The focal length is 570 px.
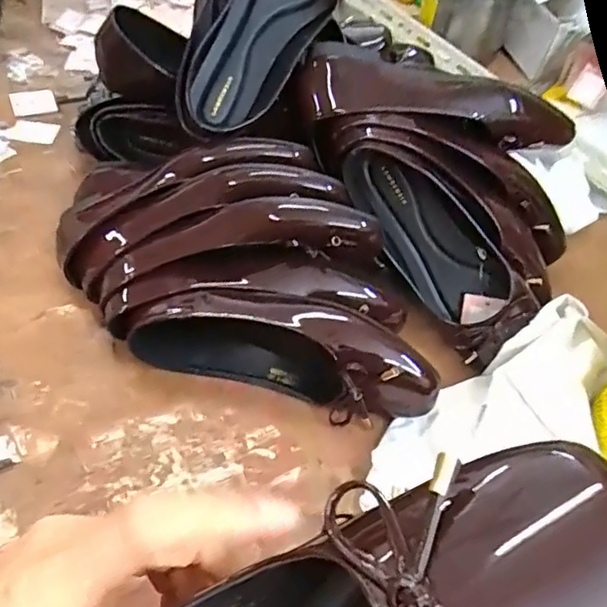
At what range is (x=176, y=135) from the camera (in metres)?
0.617

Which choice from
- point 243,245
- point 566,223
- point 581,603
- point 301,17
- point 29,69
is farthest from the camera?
point 29,69

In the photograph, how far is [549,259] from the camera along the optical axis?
0.550 m

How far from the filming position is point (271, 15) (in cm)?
52.0

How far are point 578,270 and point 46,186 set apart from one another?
581mm

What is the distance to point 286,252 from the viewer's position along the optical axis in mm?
464

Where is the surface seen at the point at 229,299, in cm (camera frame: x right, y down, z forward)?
(-5.9, -0.3, 45.5)

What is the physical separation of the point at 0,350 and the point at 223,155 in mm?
249

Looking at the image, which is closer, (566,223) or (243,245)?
(243,245)

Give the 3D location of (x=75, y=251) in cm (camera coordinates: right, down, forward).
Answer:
(-20.0, -4.6, 50.2)

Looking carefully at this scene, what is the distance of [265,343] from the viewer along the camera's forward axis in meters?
0.467

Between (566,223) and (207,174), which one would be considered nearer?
(207,174)

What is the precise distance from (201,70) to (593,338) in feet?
1.352

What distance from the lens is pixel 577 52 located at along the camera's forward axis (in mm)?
826

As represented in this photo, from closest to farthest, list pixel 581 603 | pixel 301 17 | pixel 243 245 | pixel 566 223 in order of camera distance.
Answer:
pixel 581 603 → pixel 243 245 → pixel 301 17 → pixel 566 223

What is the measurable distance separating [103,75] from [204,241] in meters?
0.245

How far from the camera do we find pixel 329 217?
0.449m

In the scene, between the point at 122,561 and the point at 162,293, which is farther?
the point at 162,293

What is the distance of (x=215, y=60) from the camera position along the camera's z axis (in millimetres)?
518

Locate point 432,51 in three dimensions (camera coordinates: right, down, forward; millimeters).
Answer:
(178, -347, 787)

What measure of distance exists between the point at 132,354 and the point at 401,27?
0.595 metres

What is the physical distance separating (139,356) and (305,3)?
0.351 metres

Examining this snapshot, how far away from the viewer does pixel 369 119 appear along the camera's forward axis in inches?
19.32
